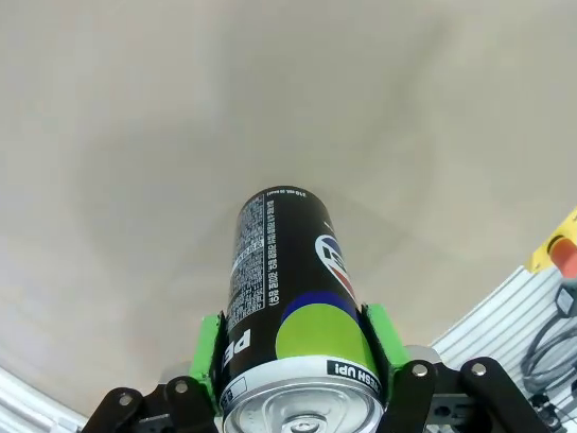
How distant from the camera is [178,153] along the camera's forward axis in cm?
22.7

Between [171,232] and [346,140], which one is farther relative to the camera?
[171,232]

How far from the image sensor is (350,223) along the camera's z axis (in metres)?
0.258

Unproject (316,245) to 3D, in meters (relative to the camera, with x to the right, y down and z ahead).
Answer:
(0.011, 0.012, 0.155)

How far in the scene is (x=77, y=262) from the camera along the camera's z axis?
0.868ft

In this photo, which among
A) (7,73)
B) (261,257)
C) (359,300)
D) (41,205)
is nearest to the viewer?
(261,257)

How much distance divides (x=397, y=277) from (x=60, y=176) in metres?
0.254

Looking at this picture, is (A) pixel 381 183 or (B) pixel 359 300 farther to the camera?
(B) pixel 359 300

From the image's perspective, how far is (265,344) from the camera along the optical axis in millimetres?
108

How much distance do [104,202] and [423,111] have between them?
21.6cm

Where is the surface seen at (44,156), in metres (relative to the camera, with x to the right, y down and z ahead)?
(-0.164, -0.040, 0.221)

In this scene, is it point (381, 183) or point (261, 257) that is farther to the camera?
point (381, 183)

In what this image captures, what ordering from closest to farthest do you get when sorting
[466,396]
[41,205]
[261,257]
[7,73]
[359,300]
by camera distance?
[466,396] → [261,257] → [7,73] → [41,205] → [359,300]

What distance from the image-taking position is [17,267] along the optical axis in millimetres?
266

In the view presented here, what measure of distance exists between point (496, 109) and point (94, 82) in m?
0.254

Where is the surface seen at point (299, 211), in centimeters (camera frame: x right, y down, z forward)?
(0.5, -0.2, 18.4)

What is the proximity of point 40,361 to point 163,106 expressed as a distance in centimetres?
30.8

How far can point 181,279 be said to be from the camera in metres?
0.275

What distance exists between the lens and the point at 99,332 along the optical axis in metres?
0.303

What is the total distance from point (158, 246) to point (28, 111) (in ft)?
0.430

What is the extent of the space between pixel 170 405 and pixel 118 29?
19.6 centimetres

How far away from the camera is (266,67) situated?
20.5 centimetres

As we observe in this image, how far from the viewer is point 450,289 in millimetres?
293
